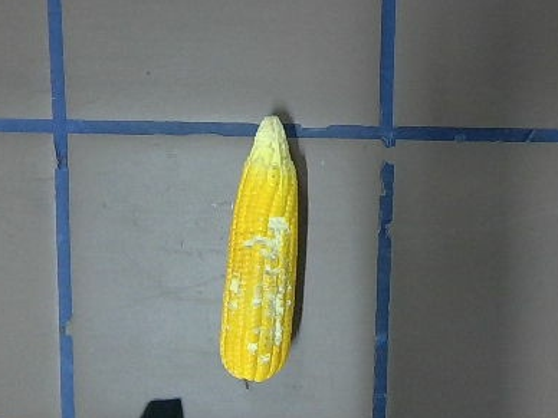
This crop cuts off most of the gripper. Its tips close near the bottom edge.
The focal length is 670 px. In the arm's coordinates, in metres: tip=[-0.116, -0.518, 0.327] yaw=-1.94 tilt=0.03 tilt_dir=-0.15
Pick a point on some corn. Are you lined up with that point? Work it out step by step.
Corn: at (258, 310)
Spot straight below the gripper: (354, 213)
Offset right in the image ≈ -0.067 m
Offset up in the image ≈ -0.058 m
Image right, in the arm's axes = (cos(yaw), sin(yaw)) = (cos(-1.94), sin(-1.94)) = (-0.361, -0.933)
Image up, in the arm's axes = (-sin(yaw), cos(yaw)) = (0.933, -0.361)
Move = offset right × image right + offset up × image up = -0.067 × (-0.361, -0.933) + (-0.058) × (0.933, -0.361) = (-0.030, 0.083) m
New position = tip + move = (-0.116, -0.518) + (-0.030, 0.083) = (-0.146, -0.435) m
Distance to move = √((-0.030)² + 0.083²) = 0.088 m
Lined up (within 0.02 m)? 0.088 ≥ 0.02, so no
